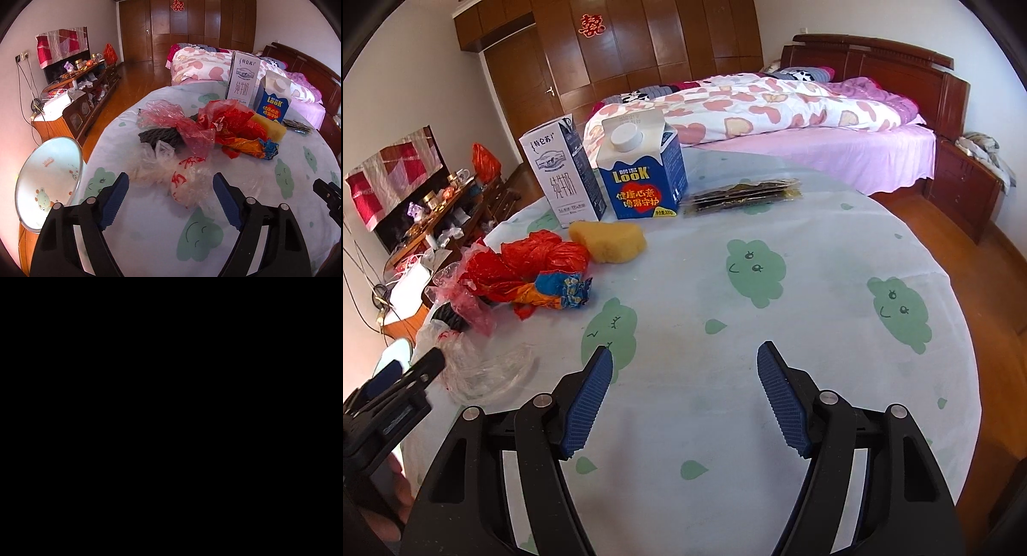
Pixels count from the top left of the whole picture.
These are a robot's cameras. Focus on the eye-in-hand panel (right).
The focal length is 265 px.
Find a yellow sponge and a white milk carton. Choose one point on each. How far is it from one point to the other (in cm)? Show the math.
Yellow sponge: pixel (607, 239), depth ≈ 21.9 cm
White milk carton: pixel (565, 171), depth ≈ 25.0 cm
Difference in the image plane ≈ 10.4 cm
Depth difference = 25.0 - 21.9 = 3.1 cm
Distance = √(difference in the image plane² + depth difference²) = √(10.4² + 3.1²) = 10.9 cm
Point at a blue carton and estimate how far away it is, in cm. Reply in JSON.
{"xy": [641, 171], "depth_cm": 24.5}
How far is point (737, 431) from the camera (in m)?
0.123
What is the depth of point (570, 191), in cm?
27.0
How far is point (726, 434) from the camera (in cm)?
12.3
